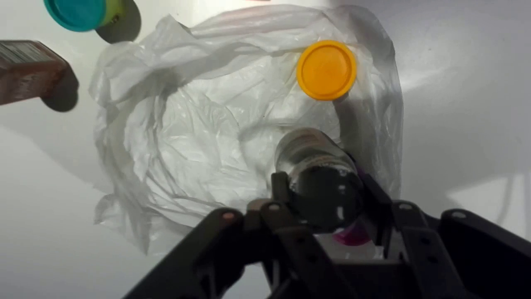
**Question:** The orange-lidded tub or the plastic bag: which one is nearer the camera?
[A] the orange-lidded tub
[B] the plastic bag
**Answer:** [A]

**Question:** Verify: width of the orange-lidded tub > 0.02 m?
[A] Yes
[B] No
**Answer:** [A]

